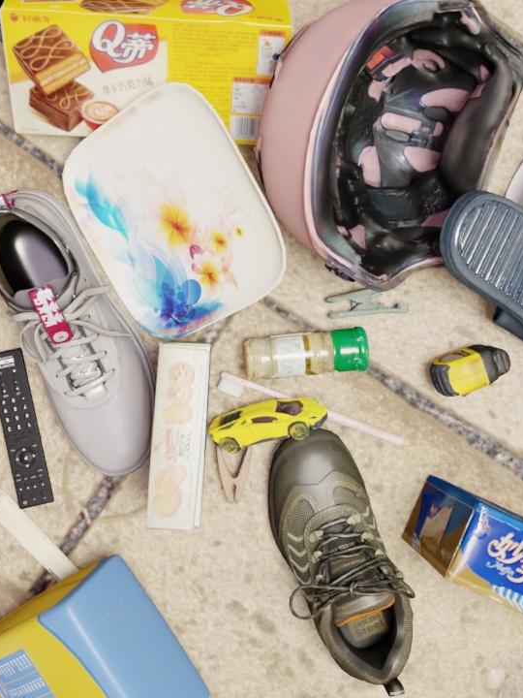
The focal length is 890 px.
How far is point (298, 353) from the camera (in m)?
0.780
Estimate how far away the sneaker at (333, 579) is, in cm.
75.6
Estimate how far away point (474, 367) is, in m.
0.788
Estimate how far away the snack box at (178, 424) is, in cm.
73.8
